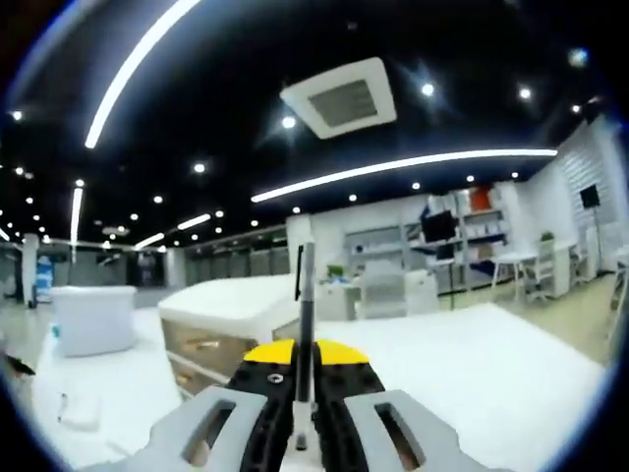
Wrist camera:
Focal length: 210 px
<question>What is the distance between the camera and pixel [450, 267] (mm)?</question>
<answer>2348mm</answer>
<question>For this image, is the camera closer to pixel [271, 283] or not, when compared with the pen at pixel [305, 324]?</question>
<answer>nope</answer>
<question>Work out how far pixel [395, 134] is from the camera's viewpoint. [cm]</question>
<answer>249.9cm</answer>
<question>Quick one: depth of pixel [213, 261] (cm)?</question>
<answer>557.0cm</answer>
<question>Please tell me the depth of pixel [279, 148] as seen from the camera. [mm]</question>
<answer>2722mm</answer>
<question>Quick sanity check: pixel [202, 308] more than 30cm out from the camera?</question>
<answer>nope</answer>
